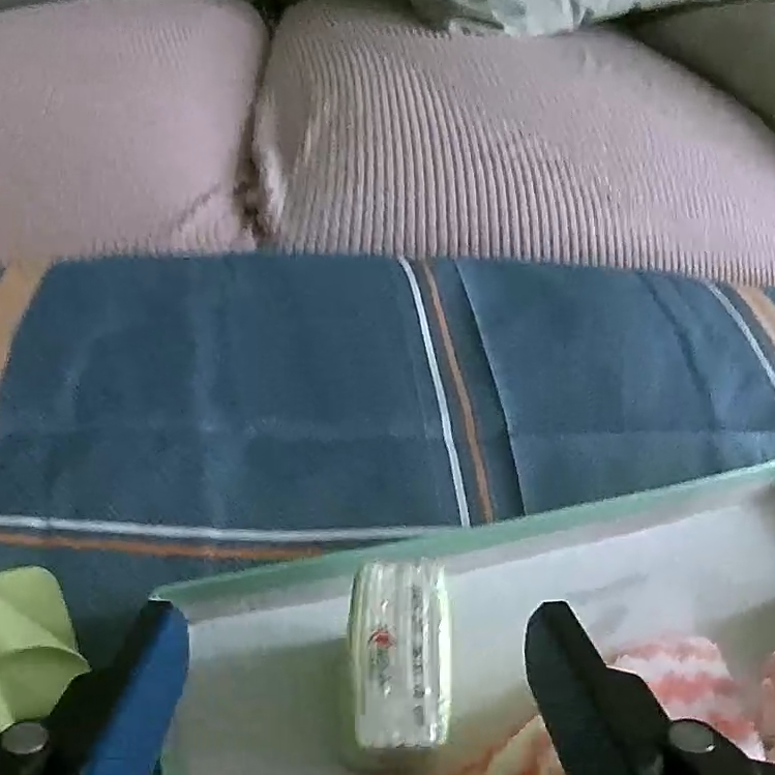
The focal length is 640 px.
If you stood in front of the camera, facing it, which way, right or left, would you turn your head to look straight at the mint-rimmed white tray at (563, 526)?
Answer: left
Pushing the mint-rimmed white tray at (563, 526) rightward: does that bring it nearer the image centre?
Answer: no
